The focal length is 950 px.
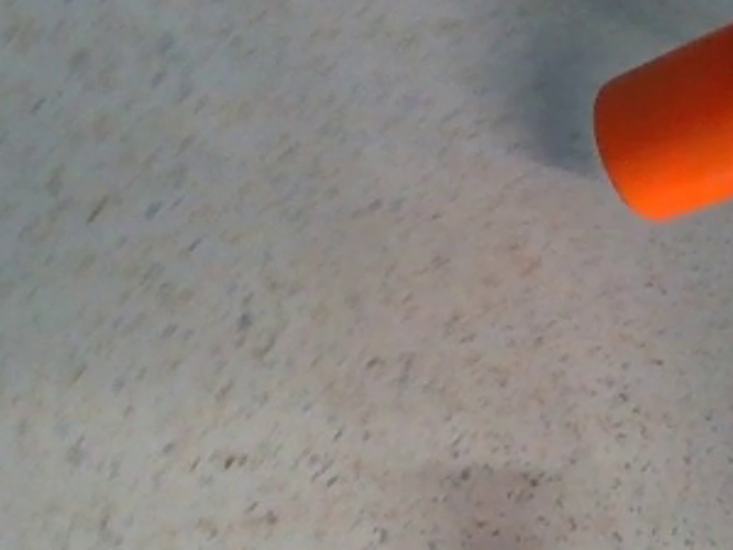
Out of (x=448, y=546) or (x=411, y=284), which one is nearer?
(x=448, y=546)

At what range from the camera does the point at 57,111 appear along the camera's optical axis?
259 millimetres

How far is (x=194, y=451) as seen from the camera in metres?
0.252

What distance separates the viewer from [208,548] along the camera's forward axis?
0.247 meters

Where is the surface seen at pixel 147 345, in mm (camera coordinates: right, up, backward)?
(-56, -18, -254)

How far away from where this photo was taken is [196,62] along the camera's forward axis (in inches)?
11.29

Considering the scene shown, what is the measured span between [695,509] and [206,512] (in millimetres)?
199

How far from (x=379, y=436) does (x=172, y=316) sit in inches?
2.80

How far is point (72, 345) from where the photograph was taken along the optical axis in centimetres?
24.3

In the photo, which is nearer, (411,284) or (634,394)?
(411,284)

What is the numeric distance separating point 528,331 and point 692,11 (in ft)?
0.721

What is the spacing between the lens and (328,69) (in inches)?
12.36

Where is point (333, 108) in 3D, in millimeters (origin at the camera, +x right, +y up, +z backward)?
(-10, 54, -311)

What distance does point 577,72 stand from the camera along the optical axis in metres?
0.388

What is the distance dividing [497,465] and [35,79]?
0.582ft

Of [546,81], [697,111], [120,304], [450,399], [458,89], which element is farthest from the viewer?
[546,81]

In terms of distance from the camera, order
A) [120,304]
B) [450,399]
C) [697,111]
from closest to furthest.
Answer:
[120,304], [697,111], [450,399]

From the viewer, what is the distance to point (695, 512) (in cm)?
35.3

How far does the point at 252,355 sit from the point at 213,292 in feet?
0.067

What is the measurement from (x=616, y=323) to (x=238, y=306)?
158mm

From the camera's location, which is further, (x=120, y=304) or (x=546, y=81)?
(x=546, y=81)

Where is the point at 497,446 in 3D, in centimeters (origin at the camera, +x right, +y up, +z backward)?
(4.3, -5.6, -30.9)

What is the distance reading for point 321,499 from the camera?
268 millimetres
